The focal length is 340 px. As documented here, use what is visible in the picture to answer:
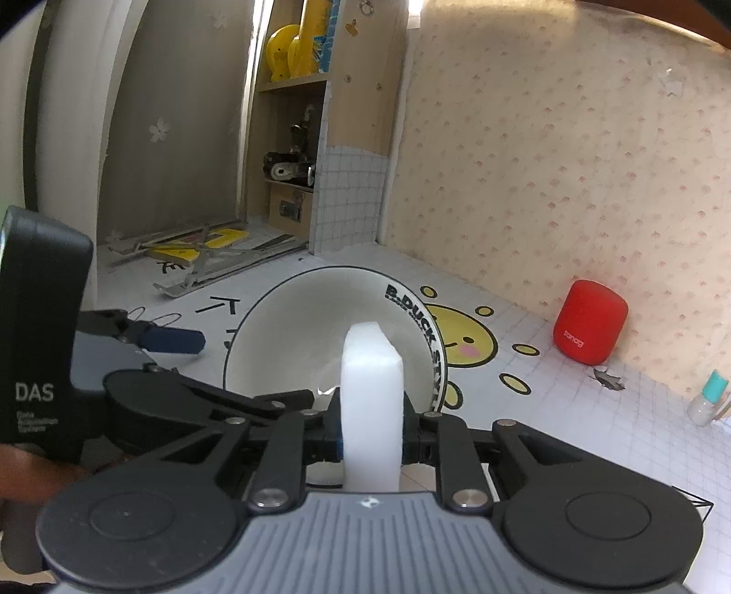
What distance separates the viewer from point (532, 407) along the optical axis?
0.250 metres

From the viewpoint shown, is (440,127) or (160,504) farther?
(440,127)

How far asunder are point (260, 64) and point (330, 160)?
0.268 m

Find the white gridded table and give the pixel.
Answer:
(571, 439)

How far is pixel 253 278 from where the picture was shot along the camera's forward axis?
0.383 metres

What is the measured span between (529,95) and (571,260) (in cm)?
21.3

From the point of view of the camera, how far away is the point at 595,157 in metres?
0.291

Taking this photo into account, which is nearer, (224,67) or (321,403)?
(321,403)

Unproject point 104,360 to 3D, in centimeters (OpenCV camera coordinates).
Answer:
(-11.7, 1.9, 11.5)

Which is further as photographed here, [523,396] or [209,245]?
[209,245]

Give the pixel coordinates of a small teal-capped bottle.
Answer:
[707,398]

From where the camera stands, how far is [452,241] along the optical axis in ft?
1.542

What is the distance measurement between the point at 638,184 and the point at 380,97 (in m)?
0.371

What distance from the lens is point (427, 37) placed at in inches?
14.64

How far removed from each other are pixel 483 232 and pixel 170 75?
20.45 inches

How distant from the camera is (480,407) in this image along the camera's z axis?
0.246 m

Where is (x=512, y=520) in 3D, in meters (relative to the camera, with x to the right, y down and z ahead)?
(0.025, 0.035, 0.047)

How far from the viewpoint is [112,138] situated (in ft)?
1.067

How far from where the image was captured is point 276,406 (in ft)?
0.494
